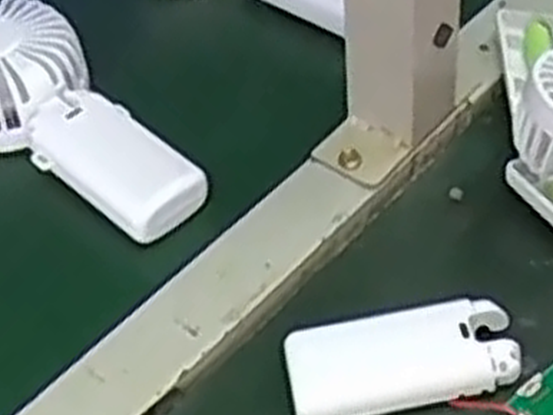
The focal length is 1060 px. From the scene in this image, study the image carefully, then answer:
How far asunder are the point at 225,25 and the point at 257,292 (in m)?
0.22

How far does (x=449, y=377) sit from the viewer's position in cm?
42.9

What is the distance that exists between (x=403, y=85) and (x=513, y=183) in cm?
7.0

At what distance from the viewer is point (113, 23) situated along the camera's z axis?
0.64 metres

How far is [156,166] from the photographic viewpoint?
511mm

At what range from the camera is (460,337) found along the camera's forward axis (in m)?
0.43

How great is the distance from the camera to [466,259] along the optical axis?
489mm

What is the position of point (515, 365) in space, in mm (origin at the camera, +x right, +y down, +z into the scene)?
(96, 64, 423)

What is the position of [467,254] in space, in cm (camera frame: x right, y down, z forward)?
(8.9, 2.2, 49.0)

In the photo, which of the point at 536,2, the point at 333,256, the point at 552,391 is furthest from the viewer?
the point at 536,2

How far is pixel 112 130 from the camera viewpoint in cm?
52.5

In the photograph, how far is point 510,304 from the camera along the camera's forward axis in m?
0.47

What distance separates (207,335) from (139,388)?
0.120 ft

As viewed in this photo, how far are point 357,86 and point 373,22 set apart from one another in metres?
0.04

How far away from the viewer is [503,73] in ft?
1.78

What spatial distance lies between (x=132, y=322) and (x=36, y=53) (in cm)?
16.8

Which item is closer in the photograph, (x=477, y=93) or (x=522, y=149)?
(x=522, y=149)

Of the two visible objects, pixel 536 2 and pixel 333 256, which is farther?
pixel 536 2

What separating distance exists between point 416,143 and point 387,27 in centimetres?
6.7

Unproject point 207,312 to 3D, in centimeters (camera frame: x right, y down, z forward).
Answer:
(-3.0, 4.6, 46.5)

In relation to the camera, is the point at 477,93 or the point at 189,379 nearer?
the point at 189,379

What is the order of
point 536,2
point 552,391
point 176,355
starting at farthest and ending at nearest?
point 536,2 → point 176,355 → point 552,391

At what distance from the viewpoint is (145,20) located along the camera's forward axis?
0.64m
